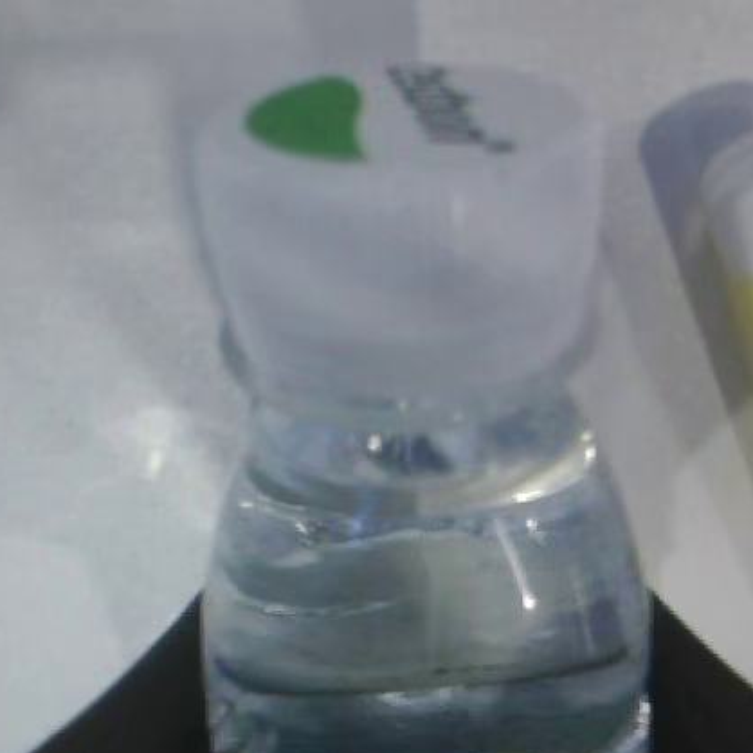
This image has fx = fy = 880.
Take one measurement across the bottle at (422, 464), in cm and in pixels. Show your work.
Actual size ≈ 5.1 cm
Endpoints: (241, 467), (605, 462)
Apparent size = sqrt((605 - 241)^2 + (467 - 462)^2) = 364 px
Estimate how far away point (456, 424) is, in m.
0.110
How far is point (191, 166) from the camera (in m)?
0.100
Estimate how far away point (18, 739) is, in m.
0.163
